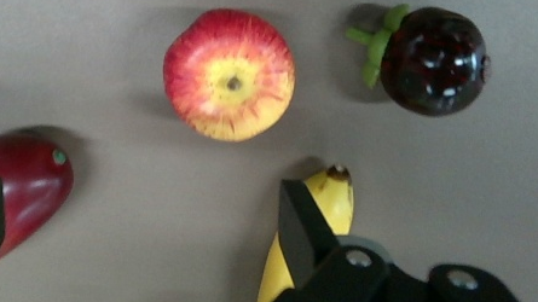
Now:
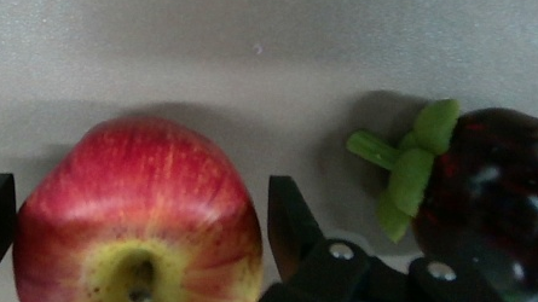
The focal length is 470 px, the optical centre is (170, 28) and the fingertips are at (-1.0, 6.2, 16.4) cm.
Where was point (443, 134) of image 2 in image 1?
[397, 21]
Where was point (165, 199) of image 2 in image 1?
[248, 39]
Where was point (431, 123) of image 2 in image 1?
[392, 17]
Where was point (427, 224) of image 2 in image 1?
[386, 69]
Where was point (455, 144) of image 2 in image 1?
[402, 25]
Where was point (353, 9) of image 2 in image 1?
out of view
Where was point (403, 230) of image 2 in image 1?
[375, 76]
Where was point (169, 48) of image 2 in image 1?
out of view
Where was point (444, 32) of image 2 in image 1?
out of view
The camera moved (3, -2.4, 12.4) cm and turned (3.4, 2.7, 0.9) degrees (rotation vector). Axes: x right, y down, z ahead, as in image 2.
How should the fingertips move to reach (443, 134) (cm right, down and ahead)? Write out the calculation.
In image 1: (397, 21)
Lens distortion: small
Corrected for the turn = (397, 21) rotated by (-3.4, -2.7, -0.9) degrees = (370, 45)
Disparity in y = 45 - 134 = -89 px
Pixels from centre = 45 - 28 = 17 px
Depth = (focal length * move down - pixels from centre * move ahead) / disparity = (470 * (-2.4) - 17 * 12.4) / (-89) = (-1128 - 210.8) / (-89) = -1338.8 / (-89) = 15.0 cm
Right of the camera = (x - centre x) * depth / focal length = (443 - 170) * 15.0 / 470 = 8.7 cm
Down from the camera = (y - centre y) * depth / focal length = (134 - 28) * 15.0 / 470 = 3.4 cm
Offset = (right, down, depth) - fingertips = (8.7, 3.4, 15.0) - (-1.0, 6.2, 16.4) = (9.7, -2.8, -1.4) cm
Between the fingers? no
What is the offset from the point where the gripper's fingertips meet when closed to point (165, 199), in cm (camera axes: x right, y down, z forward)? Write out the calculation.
In image 1: (248, 39)
Lens distortion: small
Corrected for the turn = (248, 39) rotated by (-3.4, -2.7, -0.9) degrees = (226, 66)
Disparity in y = 66 - 199 = -133 px
Pixels from centre = 66 - 28 = 38 px
Depth = (focal length * move down - pixels from centre * move ahead) / disparity = (470 * (-2.4) - 38 * 12.4) / (-133) = (-1128 - 471.2) / (-133) = -1599.2 / (-133) = 12.0 cm
Right of the camera = (x - centre x) * depth / focal length = (165 - 170) * 12.0 / 470 = -0.1 cm
Down from the camera = (y - centre y) * depth / focal length = (199 - 28) * 12.0 / 470 = 4.4 cm
Offset = (right, down, depth) - fingertips = (-0.1, 4.4, 12.0) - (-1.0, 6.2, 16.4) = (0.9, -1.8, -4.4) cm
Between the fingers? no
